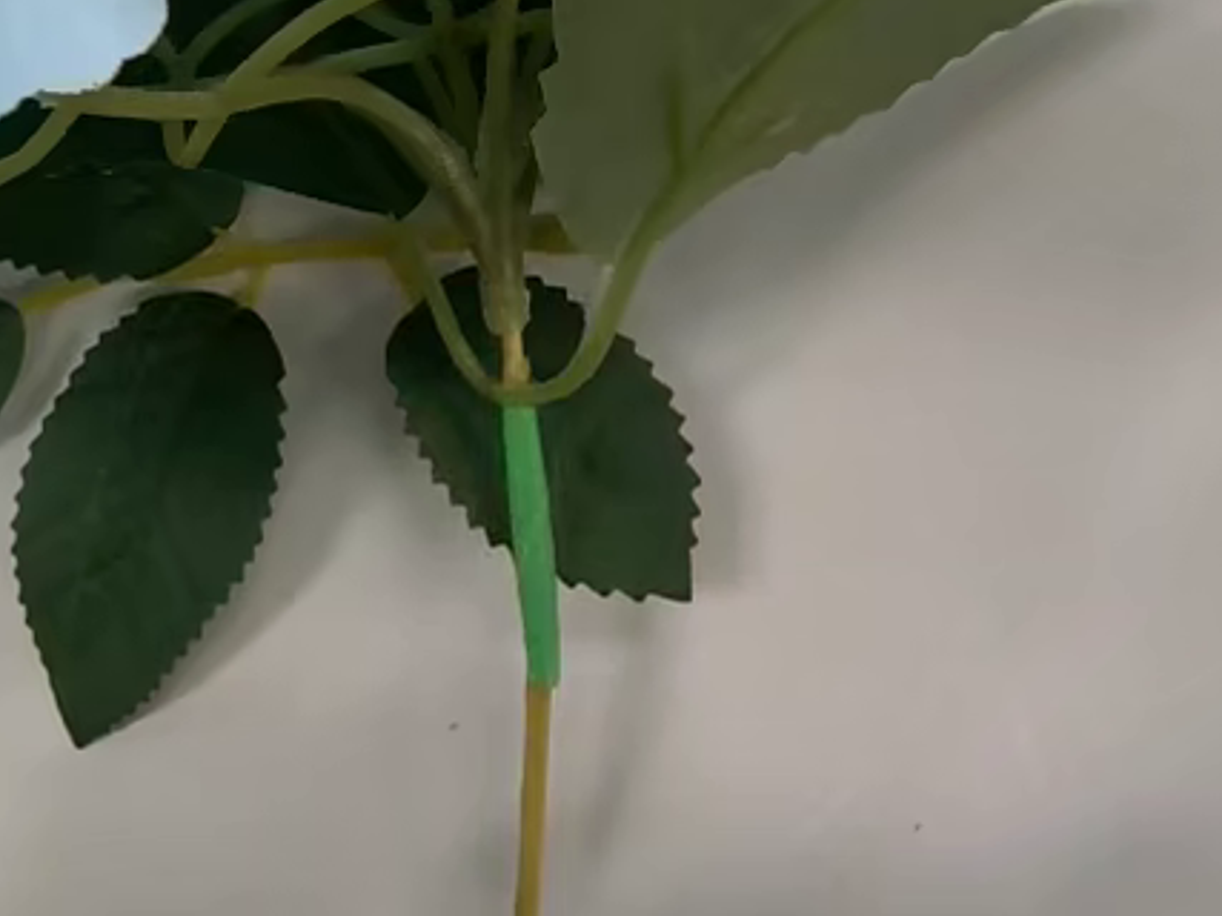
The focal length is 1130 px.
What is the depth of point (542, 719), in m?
0.13
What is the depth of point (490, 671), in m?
0.14
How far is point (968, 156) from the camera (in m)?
0.13
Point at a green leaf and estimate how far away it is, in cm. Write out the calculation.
Location: (164, 465)
Opposite edges: (52, 682), (240, 306)
Apparent size = sqrt((240 - 52)^2 + (682 - 306)^2) = 420 px
Actual size: about 5.4 cm
Depth = focal length * actual size / apparent size = 1130 * 5.4 / 420 = 14.5 cm
